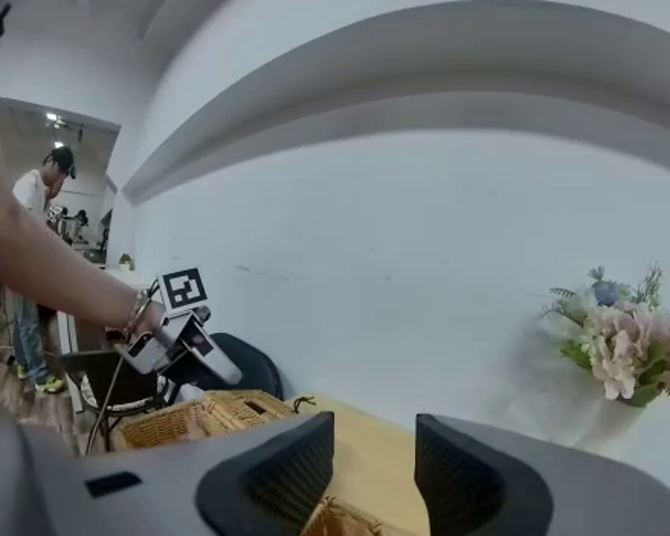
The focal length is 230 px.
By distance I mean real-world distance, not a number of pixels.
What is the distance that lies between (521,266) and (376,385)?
0.340m

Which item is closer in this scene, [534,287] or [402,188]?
[534,287]

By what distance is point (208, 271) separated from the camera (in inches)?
32.25

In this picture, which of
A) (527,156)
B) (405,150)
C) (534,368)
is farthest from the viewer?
(405,150)

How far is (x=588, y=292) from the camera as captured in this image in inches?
6.61

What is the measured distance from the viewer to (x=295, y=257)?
0.561m

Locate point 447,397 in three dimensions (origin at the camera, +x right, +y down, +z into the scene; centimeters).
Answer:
(19.1, 22.2, 32.6)

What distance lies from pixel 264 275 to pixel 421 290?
0.417 meters

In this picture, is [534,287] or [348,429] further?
[348,429]

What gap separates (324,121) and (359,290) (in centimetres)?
43.8

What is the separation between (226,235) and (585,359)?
89.0 cm

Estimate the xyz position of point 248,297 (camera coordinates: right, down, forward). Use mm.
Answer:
(-252, 79, 660)

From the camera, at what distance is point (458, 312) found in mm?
339

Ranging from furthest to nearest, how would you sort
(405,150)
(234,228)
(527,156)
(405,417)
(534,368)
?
(234,228) > (405,150) > (405,417) > (527,156) > (534,368)

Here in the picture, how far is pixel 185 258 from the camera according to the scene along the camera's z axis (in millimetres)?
961

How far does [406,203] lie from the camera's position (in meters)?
0.414

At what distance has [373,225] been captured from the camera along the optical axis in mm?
450

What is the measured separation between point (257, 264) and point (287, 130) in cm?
38.8

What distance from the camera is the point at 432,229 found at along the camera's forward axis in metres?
0.381

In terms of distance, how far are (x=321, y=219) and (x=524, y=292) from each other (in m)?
0.426

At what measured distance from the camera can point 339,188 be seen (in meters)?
0.506

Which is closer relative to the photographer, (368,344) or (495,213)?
(495,213)

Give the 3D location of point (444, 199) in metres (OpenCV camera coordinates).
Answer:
(0.187, -0.125, 0.374)
